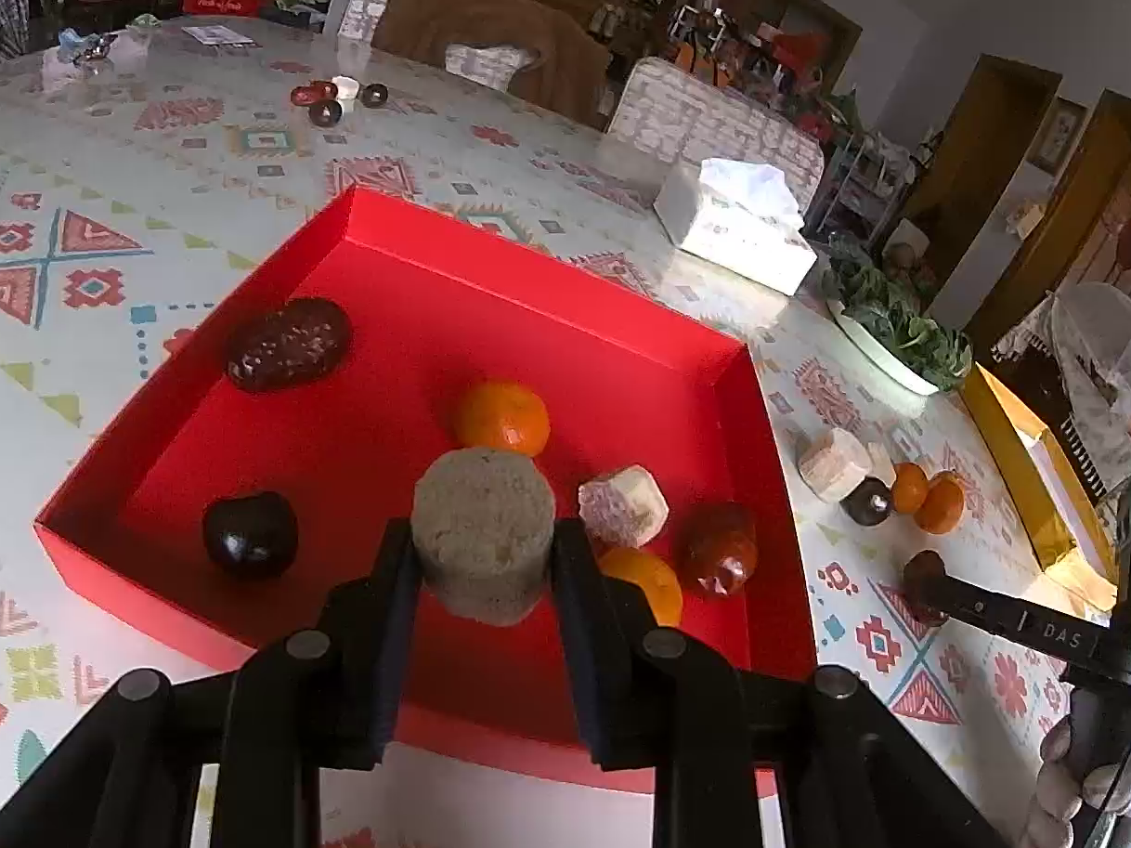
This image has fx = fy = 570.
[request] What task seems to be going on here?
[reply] Picking up or placing food pieces with a gripper.
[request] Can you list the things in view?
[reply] There is a black gripper holding a pale chunky piece, a red open box, small orange fruits, dark round and reddish-brown pieces, a tissue box, leafy greens, a yellow box, chairs and a patterned tablecloth.
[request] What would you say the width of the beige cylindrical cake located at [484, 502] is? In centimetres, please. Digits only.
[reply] 2.8
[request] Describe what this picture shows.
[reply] A black gripper holds a pale, roughly cylindrical piece over an open red box with assorted fruit and other food-like pieces in it, on a table with a colourful patterned cover.
